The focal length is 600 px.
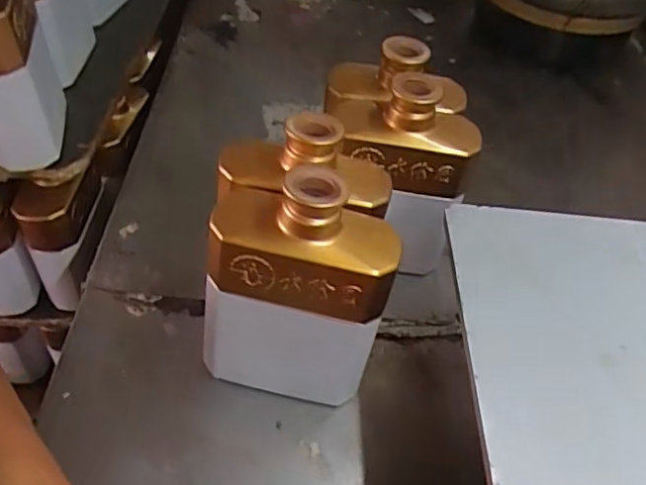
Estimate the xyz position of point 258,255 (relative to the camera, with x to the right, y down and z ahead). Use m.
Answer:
(-0.037, 0.008, 0.344)

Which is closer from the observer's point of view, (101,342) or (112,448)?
(112,448)

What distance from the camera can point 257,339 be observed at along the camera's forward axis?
0.387 m

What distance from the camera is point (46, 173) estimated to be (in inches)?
20.97

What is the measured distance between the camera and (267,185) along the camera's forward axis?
380mm

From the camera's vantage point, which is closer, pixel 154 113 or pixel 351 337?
pixel 351 337

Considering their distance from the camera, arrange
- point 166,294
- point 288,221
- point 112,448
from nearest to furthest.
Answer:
point 288,221 < point 112,448 < point 166,294

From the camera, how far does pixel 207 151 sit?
1.943ft

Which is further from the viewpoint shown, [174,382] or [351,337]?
[174,382]

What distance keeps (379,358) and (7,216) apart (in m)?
0.382

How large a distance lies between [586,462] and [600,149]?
619mm

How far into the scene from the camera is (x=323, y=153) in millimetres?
376

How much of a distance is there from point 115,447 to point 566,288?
312 mm

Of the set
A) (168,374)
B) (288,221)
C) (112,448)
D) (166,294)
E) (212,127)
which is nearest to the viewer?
(288,221)

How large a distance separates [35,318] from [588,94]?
2.459 feet

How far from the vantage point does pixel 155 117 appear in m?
0.657

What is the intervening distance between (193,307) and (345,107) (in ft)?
0.650

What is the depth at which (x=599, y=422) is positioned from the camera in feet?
1.426

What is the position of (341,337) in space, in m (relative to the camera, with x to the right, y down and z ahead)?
(0.012, 0.058, 0.372)

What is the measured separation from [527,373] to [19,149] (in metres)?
0.455

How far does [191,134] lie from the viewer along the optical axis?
616 millimetres

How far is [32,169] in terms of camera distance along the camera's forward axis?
0.531 metres

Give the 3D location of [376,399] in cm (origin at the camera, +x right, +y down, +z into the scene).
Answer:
(3.9, 11.4, 44.0)
